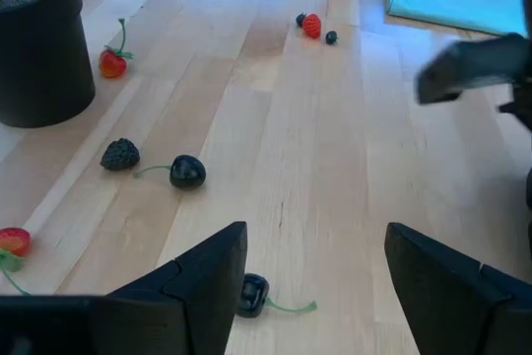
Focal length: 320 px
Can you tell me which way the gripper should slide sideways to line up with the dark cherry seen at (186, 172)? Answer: left
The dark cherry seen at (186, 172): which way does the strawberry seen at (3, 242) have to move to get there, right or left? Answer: right
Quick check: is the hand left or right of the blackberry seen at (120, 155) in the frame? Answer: right
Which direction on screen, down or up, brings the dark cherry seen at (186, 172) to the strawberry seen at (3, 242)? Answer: down
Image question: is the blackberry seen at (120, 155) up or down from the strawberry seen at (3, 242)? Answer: up
